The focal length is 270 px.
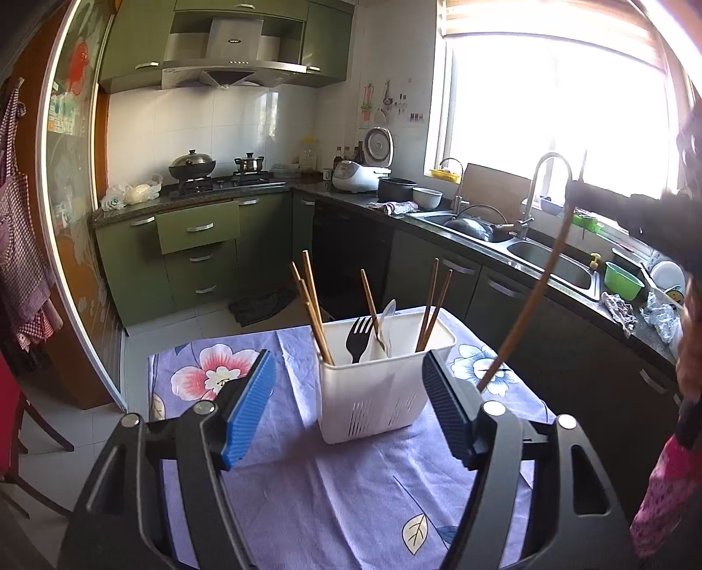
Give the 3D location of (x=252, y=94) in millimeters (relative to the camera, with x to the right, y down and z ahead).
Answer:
(-744, -1512, 1610)

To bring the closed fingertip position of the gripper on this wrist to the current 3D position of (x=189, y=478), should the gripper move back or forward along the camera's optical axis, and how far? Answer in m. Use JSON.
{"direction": "back", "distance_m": 0.085}

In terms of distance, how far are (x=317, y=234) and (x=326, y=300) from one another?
41.4 centimetres

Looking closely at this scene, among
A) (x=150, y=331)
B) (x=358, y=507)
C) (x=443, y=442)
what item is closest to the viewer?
(x=358, y=507)

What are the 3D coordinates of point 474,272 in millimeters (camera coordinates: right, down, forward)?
(412, -51, 813)

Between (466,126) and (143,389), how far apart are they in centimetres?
232.8

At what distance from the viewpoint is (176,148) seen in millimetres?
1461

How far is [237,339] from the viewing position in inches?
18.37

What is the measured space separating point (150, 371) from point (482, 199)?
1438 millimetres

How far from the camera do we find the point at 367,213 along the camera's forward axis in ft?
3.726

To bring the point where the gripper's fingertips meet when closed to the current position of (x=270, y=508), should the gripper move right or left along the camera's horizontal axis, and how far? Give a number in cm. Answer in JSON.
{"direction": "left", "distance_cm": 8.7}

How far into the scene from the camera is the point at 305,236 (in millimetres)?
1647

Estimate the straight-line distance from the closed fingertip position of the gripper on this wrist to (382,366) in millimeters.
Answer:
118

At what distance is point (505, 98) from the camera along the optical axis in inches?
40.06

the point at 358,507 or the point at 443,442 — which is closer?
the point at 358,507

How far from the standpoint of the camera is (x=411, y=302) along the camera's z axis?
3.551 ft

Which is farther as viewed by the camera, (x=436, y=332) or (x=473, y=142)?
(x=473, y=142)

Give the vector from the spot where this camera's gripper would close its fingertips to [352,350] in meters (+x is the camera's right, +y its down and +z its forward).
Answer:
(0.005, 0.036, 0.166)

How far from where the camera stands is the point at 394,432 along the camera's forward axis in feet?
1.072

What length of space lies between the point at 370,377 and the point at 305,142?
89.61 inches

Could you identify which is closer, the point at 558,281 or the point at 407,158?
the point at 558,281

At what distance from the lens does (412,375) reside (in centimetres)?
26.3

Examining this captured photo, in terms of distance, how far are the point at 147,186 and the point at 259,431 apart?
1697 millimetres

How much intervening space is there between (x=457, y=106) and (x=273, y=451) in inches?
71.04

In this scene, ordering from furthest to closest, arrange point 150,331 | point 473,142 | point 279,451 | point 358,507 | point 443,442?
point 150,331
point 473,142
point 443,442
point 279,451
point 358,507

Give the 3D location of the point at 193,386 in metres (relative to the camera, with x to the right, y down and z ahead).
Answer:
(-0.244, 0.154, 0.354)

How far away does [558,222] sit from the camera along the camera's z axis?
94.5cm
